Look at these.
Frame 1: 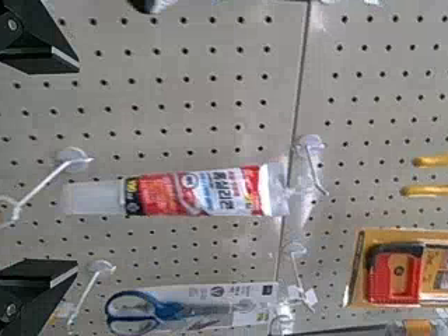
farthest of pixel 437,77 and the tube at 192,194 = Pixel 437,77.
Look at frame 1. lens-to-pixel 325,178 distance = 0.411 m.
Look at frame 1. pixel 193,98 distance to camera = 0.341 m.
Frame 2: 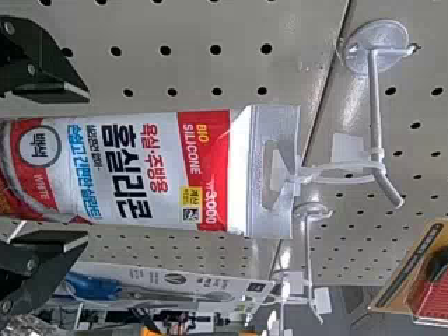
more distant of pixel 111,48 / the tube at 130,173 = Pixel 111,48.
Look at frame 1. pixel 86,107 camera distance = 0.329 m.
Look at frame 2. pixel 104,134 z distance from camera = 0.109 m.
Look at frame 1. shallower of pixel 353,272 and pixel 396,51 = Pixel 396,51.
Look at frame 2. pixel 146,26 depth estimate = 0.165 m.
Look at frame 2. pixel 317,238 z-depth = 0.358 m.
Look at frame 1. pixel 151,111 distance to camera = 0.340 m.
